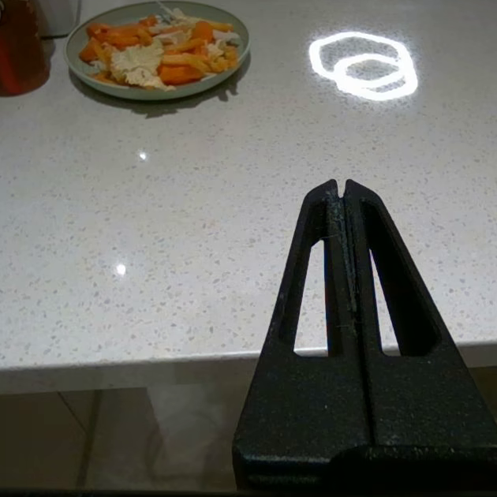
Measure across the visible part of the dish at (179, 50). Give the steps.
Real span ≈ 20.2 cm
Edge pixels: (65, 50), (248, 50)
Apparent span = 248 - 65 = 183 px
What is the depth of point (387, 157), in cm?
49.3
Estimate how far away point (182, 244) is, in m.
0.41
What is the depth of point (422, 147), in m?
0.50
